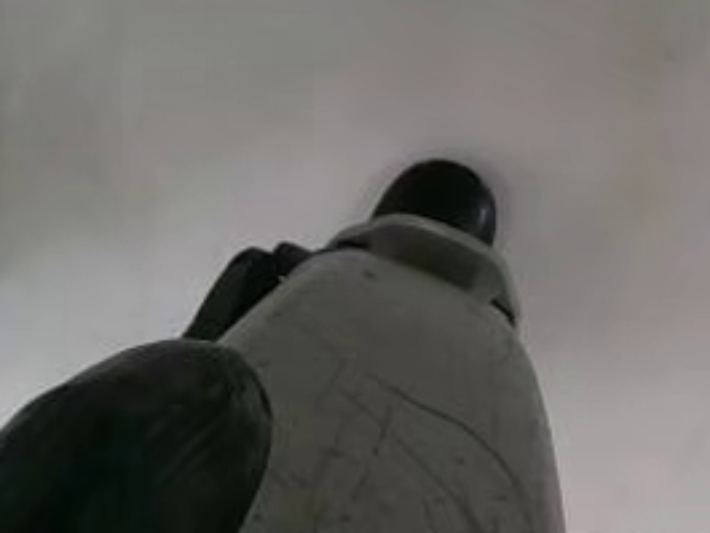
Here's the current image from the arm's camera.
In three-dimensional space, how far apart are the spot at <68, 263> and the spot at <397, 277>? They're about 39.8 centimeters apart.
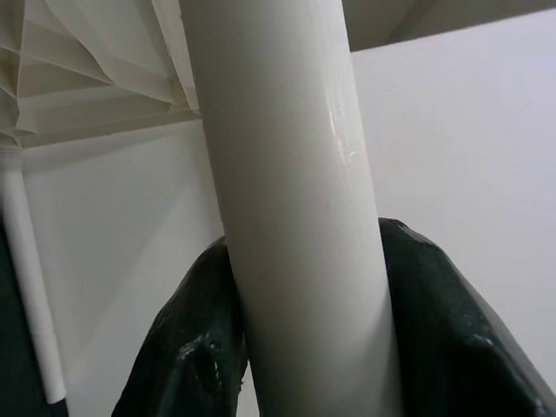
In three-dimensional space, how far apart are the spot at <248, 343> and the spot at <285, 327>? They're about 1.1 centimeters apart.
